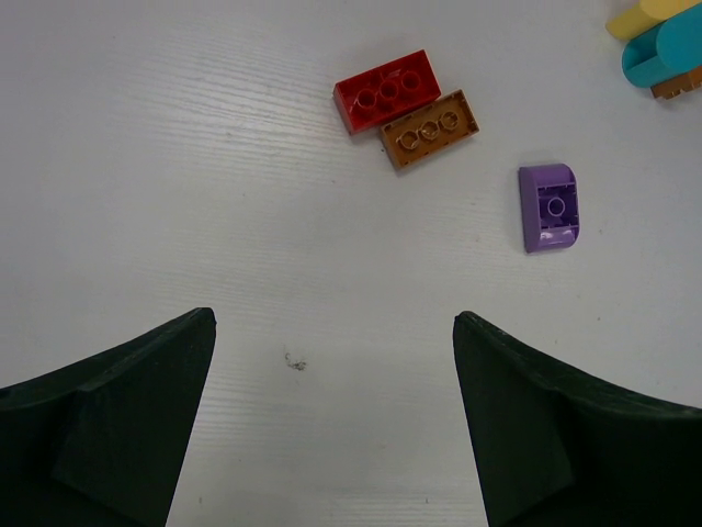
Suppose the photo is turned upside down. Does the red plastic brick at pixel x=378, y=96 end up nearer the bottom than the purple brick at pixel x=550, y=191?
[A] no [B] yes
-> [B]
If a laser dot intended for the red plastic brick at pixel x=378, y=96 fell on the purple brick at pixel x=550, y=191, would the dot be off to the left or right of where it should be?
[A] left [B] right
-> [B]
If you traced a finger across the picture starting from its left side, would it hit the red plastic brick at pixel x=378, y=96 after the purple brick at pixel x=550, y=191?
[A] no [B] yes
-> [A]
